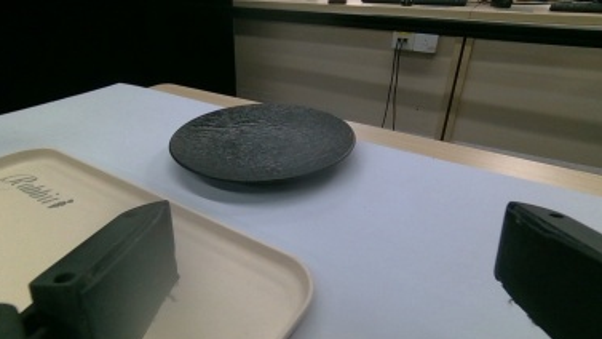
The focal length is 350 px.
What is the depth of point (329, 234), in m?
0.285
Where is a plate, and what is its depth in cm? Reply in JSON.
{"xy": [261, 143], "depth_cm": 41.8}
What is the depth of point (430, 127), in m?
1.480
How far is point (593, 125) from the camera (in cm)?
121.8
